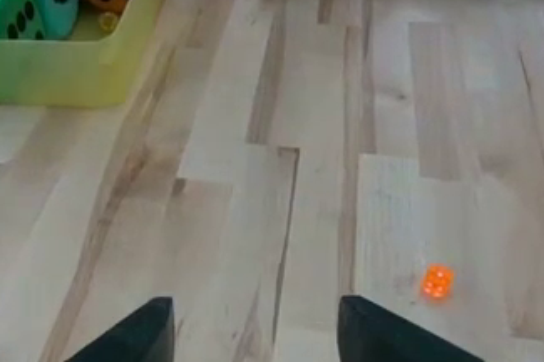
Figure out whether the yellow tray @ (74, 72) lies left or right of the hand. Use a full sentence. To bring the tool in line with the yellow tray, nudge it left.
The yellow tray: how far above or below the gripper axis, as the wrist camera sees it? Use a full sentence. The up/down move of the end effector in its own frame that lines it up with the yellow tray is 1.9 centimetres up.
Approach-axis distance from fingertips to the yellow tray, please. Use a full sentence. The yellow tray lies ahead of the gripper tips, along the gripper axis, by 35.3 centimetres.
